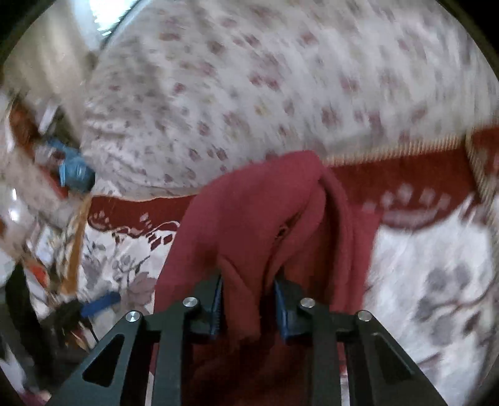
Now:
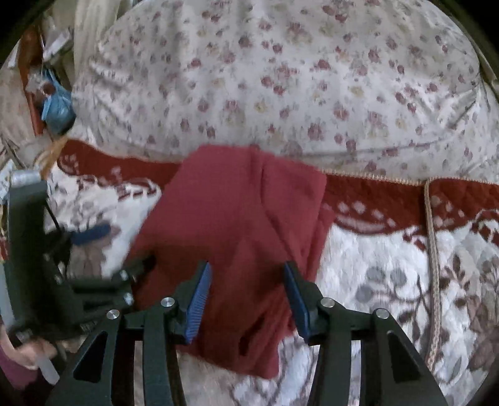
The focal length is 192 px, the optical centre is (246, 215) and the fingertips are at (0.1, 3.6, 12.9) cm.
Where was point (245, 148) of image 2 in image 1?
[262, 160]
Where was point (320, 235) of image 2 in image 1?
[364, 246]
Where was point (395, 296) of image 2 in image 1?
[459, 301]
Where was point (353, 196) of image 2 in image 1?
[395, 182]
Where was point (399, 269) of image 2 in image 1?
[463, 262]
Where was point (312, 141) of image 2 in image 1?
[330, 129]
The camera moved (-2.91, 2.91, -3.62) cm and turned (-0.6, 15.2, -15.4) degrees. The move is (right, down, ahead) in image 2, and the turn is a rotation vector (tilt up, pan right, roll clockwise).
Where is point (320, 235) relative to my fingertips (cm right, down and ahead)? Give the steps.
In image 1: (364, 246)
Lens distortion: too large to triangulate
Depth by eye ≈ 18.8 cm
Right of the camera ≈ 7.7 cm
Down from the camera ≈ 2.1 cm
Offset = (right, down, depth) - fingertips = (7.7, 2.1, 18.8) - (0.1, 3.6, 12.9) = (7.6, -1.5, 5.9) cm
Between the fingers? no
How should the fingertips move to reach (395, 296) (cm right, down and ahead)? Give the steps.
In image 1: (459, 301)
Lens distortion: too large to triangulate
Depth by eye ≈ 15.0 cm
Right of the camera ≈ 16.4 cm
Down from the camera ≈ 8.9 cm
Offset = (right, down, depth) - fingertips = (16.4, 8.9, 15.0) - (0.1, 3.6, 12.9) = (16.3, 5.3, 2.1) cm
Between the fingers? no
